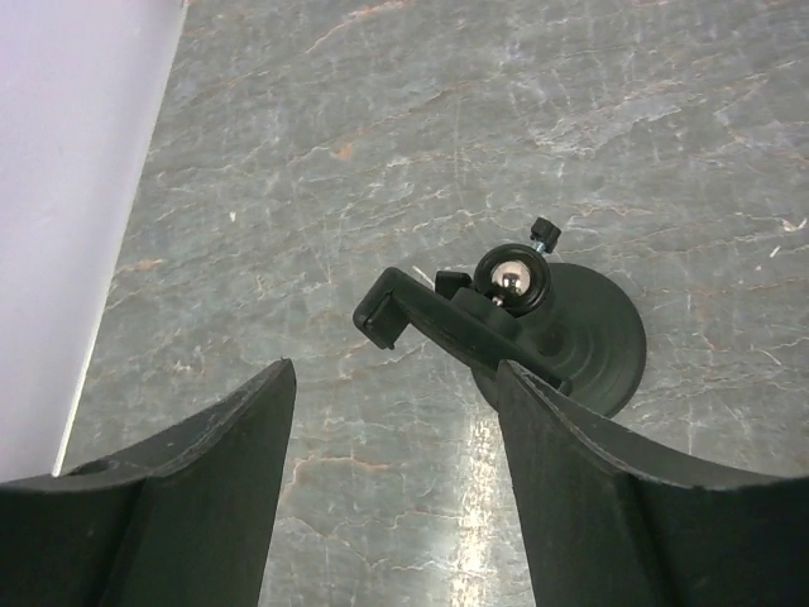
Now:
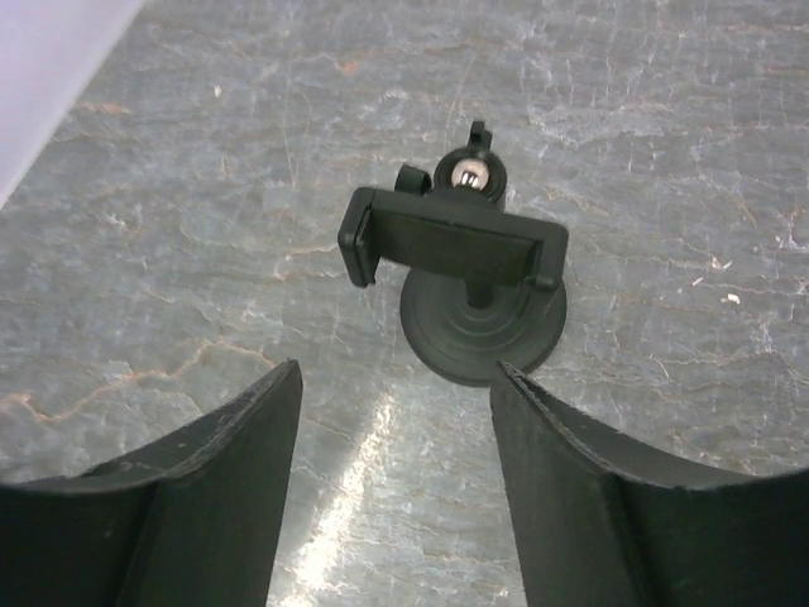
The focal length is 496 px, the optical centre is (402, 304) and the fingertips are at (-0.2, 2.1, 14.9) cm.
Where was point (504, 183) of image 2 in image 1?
[547, 271]
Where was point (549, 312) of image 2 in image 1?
[626, 335]
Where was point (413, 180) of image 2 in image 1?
[452, 278]
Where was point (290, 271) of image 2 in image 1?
[354, 367]
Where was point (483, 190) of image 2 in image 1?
[528, 289]
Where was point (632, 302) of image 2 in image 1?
[710, 296]
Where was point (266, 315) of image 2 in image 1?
[345, 418]
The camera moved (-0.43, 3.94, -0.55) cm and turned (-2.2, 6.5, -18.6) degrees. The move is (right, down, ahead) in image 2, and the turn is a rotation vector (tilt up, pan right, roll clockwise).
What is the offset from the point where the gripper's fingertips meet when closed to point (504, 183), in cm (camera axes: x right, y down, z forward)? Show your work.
Match in image 1: (547, 271)
Lens distortion: small
Corrected for the turn = (547, 271) rotated by (2.2, -6.5, 18.6) degrees = (495, 291)
Parallax in y = 291 − 183 = 108 px
Pixels from centre = 291 − 304 = -13 px
Depth = (focal length × move down − pixels from centre × move ahead) / parallax = (496 × 3.94 − (-13) × (-0.55)) / 108 = (1954.24 − 7.15) / 108 = 1947.09 / 108 = 18.0 cm
Right of the camera = (x − centre x) × depth / focal length = (504 − 402) × 18.0 / 496 = 3.7 cm
Down from the camera = (y − centre y) × depth / focal length = (183 − 304) × 18.0 / 496 = -4.4 cm
Offset = (right, down, depth) − fingertips = (3.7, -4.4, 18.0) − (-0.2, 2.1, 14.9) = (3.9, -6.5, 3.1) cm
If I closed now, would that point be between the fingertips? no
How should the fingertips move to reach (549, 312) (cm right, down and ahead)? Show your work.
Match in image 1: (626, 335)
Lens distortion: small
Corrected for the turn = (626, 335) rotated by (2.2, -6.5, 18.6) degrees = (544, 373)
Parallax in y = 373 − 312 = 61 px
Pixels from centre = 373 − 304 = 69 px
Depth = (focal length × move down − pixels from centre × move ahead) / parallax = (496 × 3.94 − 69 × (-0.55)) / 61 = (1954.24 − (-37.95)) / 61 = 1992.19 / 61 = 32.7 cm
Right of the camera = (x − centre x) × depth / focal length = (549 − 402) × 32.7 / 496 = 9.7 cm
Down from the camera = (y − centre y) × depth / focal length = (312 − 304) × 32.7 / 496 = 0.5 cm
Offset = (right, down, depth) − fingertips = (9.7, 0.5, 32.7) − (-0.2, 2.1, 14.9) = (9.9, -1.6, 17.8) cm
If I closed now, would that point be between the fingertips? no
